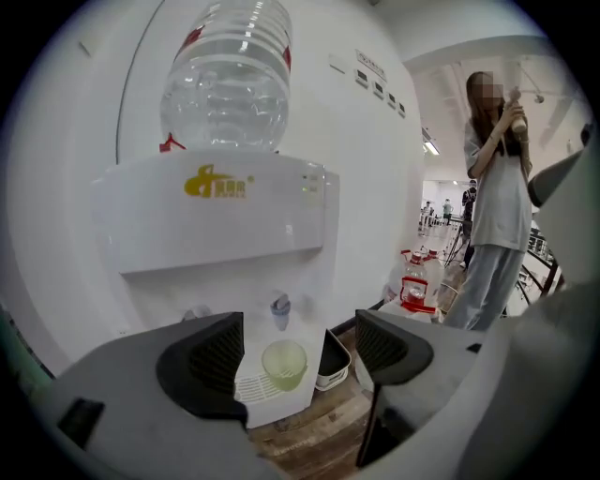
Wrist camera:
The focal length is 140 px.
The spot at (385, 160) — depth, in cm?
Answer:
63.9 cm
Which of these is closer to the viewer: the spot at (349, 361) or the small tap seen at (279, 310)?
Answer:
the small tap seen at (279, 310)
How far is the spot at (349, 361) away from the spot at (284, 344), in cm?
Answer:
48.9 cm
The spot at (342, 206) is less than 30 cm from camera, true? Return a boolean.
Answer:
false
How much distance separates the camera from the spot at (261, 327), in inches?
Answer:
8.8 in
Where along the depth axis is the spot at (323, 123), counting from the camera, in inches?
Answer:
17.3 in
